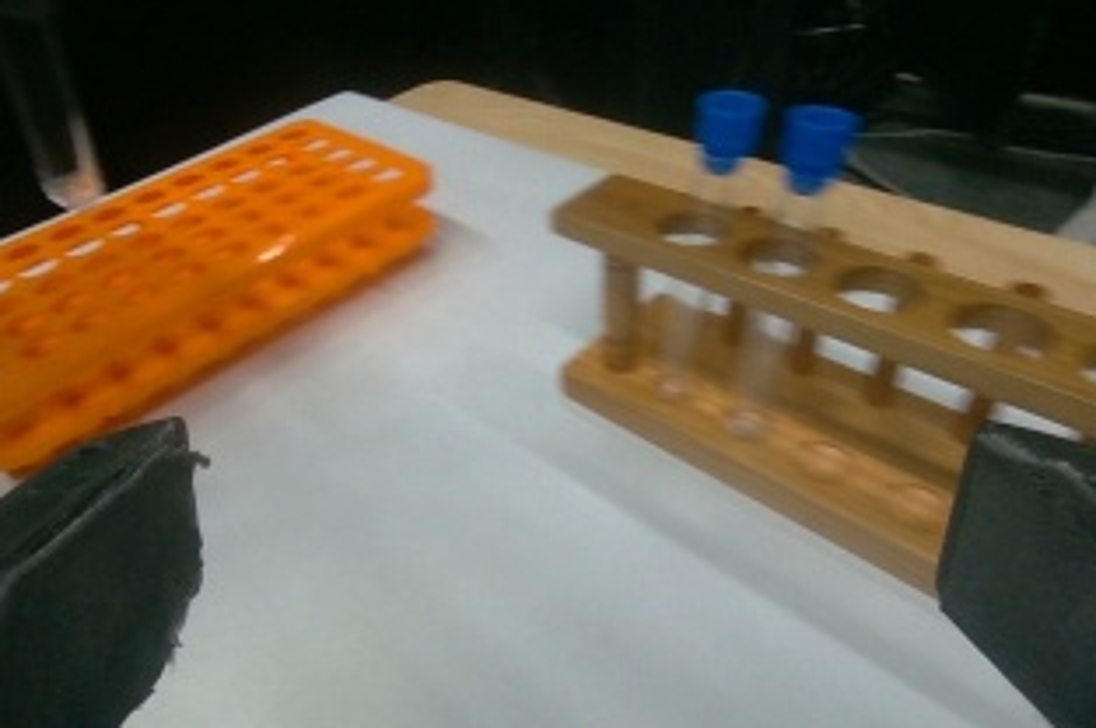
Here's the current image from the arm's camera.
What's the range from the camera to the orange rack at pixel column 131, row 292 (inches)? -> 12.9 in.
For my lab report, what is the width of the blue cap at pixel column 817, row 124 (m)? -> 0.016 m.
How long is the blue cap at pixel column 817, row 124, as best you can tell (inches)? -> 0.9 in.
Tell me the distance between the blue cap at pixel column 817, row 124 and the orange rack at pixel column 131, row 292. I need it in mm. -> 274 mm.
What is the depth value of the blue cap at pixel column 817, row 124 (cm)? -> 19.6 cm.
